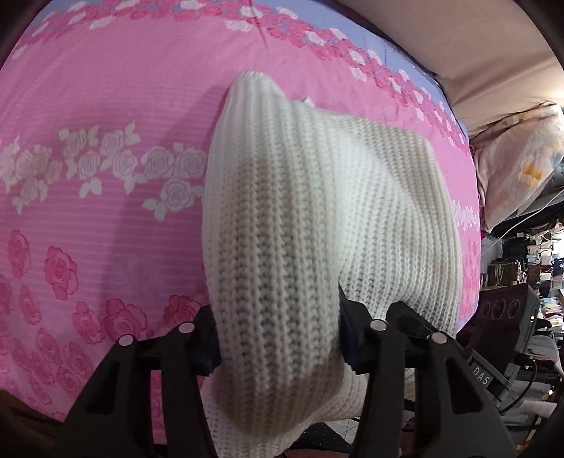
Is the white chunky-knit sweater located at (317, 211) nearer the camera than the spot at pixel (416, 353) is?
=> no
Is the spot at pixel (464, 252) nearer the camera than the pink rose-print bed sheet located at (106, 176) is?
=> no
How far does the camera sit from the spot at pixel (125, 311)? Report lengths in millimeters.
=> 116
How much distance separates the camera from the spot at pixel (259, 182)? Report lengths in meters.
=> 0.105
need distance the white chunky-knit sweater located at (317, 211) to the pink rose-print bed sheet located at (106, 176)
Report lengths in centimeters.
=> 15.1
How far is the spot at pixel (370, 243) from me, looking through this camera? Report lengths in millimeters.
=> 147
